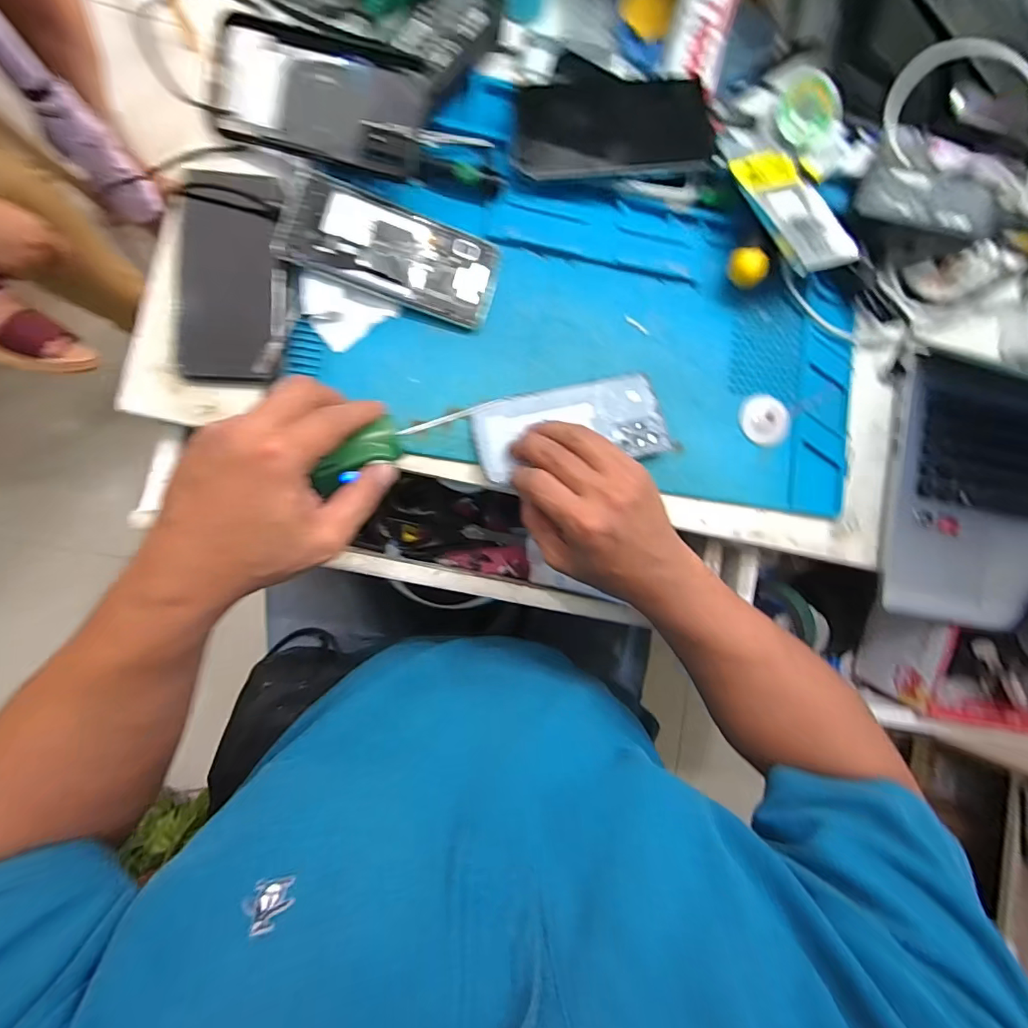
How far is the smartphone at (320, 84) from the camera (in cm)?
35.7
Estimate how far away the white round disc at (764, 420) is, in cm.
41.5
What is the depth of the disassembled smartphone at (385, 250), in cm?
37.3
